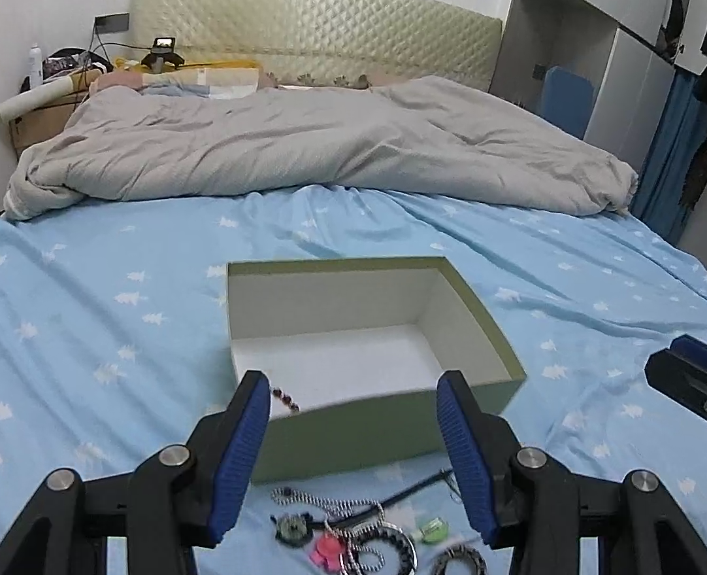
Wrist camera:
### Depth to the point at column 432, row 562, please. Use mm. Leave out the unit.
272

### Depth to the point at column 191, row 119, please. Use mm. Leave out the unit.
898

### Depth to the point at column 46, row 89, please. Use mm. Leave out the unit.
965

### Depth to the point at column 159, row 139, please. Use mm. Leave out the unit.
695

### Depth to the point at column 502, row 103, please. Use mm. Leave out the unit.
1200

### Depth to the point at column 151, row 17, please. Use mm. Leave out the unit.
1203

